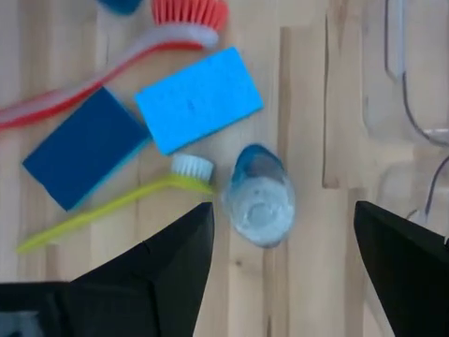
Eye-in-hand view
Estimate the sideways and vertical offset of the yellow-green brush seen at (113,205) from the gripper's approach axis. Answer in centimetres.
Move the gripper 15.1 centimetres to the left and 7.7 centimetres down.
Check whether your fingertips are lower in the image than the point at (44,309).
No.
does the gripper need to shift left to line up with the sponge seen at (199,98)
Yes.
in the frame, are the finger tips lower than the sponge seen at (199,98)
Yes.
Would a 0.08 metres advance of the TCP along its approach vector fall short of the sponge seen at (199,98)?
Yes.
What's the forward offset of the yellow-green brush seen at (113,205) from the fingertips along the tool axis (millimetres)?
Around 156 millimetres forward.
